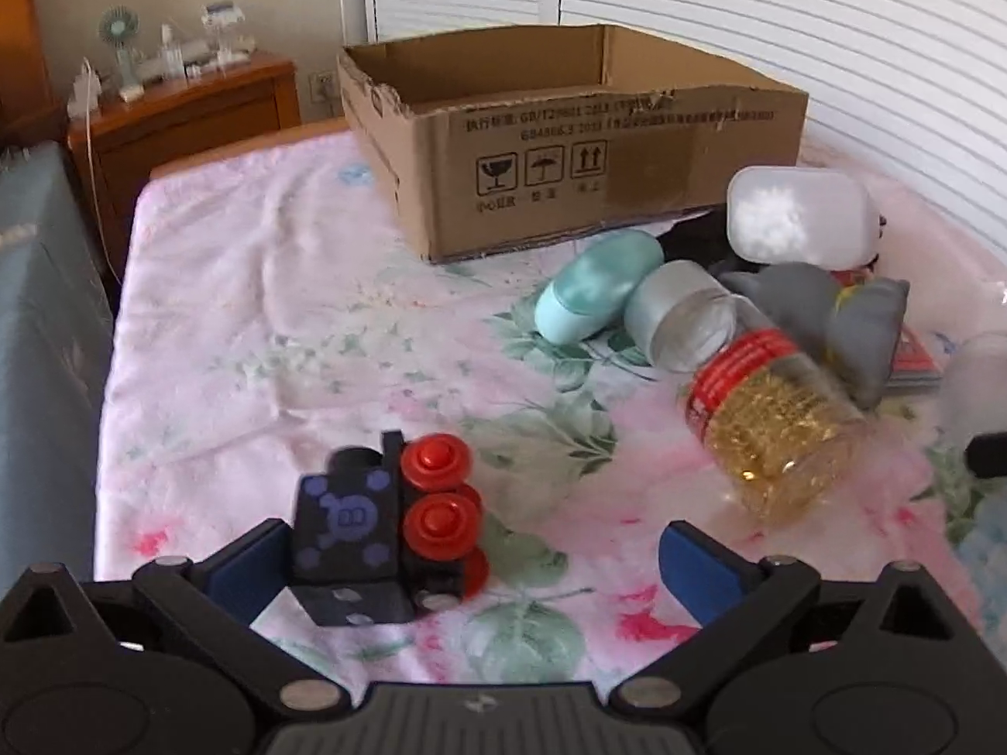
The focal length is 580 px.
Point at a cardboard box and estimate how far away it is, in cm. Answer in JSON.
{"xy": [514, 135], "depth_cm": 24.1}
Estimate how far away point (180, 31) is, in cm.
108.3
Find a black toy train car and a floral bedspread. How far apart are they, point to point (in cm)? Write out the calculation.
Black toy train car: pixel (385, 526), depth ≈ 13.9 cm
Floral bedspread: pixel (282, 327), depth ≈ 24.4 cm
Gap across the image ≈ 8.8 cm
Depth gap = 24.4 - 13.9 = 10.5 cm
Total distance = sqrt(gap across the image^2 + depth gap^2) = sqrt(8.8^2 + 10.5^2) = 13.7 cm
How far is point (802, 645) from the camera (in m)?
0.08
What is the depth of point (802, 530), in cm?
16.3
